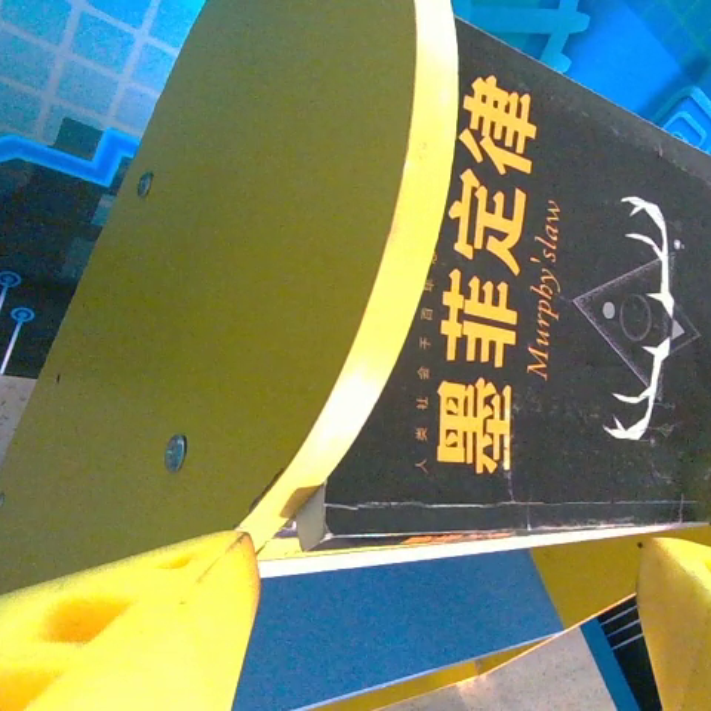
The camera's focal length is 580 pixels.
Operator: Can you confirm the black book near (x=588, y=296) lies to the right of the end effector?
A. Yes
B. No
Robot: A
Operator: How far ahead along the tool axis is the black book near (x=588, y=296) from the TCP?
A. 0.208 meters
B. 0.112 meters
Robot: B
